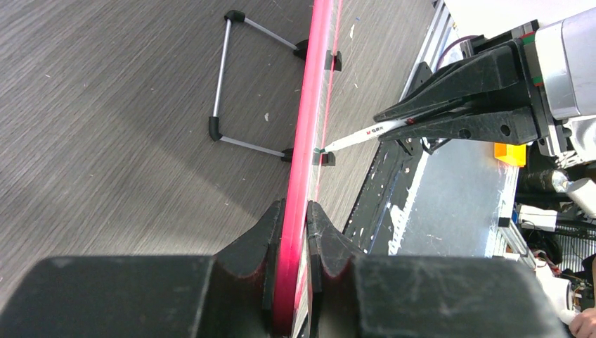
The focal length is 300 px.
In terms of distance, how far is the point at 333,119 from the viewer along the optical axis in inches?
17.56

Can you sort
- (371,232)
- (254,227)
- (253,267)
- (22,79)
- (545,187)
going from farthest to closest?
(545,187) → (371,232) → (22,79) → (254,227) → (253,267)

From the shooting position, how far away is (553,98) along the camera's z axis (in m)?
0.16

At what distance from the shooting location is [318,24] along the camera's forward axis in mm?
99

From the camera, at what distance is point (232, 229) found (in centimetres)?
33.5

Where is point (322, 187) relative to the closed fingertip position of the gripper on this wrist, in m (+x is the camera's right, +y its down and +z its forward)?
(0.037, 0.005, 0.273)

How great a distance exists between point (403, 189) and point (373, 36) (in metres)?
0.27

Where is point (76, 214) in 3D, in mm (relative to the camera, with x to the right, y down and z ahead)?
(-183, 36, 249)

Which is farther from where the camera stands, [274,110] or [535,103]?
[274,110]

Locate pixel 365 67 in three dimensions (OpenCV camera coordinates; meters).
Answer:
(0.113, -0.172, 0.503)

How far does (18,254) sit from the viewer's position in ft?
0.74

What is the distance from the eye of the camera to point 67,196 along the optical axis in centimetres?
24.6

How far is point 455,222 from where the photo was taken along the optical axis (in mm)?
657

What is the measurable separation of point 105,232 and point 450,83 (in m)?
0.30

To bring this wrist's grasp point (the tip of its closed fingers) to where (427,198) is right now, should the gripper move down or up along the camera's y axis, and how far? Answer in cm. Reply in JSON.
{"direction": "down", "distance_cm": 3.6}

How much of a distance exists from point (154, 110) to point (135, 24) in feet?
0.27

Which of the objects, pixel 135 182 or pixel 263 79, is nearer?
pixel 135 182

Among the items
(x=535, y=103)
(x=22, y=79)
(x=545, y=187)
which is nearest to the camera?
(x=535, y=103)

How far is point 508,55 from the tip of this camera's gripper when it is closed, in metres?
0.15

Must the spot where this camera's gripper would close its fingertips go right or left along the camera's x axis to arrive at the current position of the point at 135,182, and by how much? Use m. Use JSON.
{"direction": "left", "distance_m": 0.147}

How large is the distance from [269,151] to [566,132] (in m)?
0.27

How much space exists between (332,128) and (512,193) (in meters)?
0.76

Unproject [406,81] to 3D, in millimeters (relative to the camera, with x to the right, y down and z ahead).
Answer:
(208, -171, 579)

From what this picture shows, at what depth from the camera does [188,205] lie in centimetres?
30.7

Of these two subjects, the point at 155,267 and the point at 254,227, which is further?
the point at 254,227

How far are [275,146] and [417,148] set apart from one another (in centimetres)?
32.8

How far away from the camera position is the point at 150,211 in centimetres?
28.4
